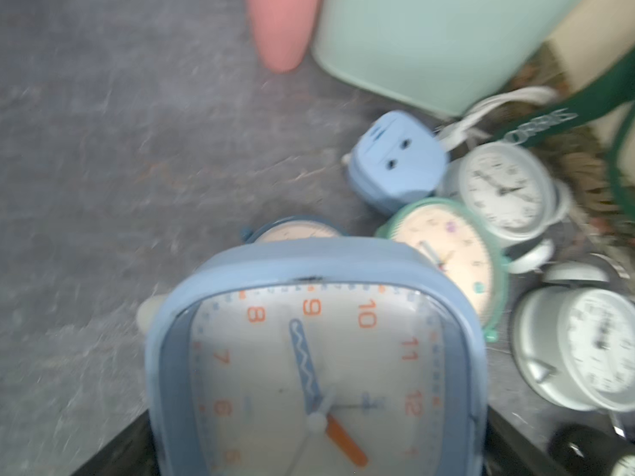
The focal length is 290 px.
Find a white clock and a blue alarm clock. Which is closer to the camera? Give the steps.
White clock: at (584, 340), depth ≈ 27.5 cm
Blue alarm clock: at (261, 397), depth ≈ 8.2 cm
Depths: 8.2 < 27.5
Closer: blue alarm clock
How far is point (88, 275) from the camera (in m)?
0.256
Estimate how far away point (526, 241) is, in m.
0.300
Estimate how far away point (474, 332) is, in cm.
7.2
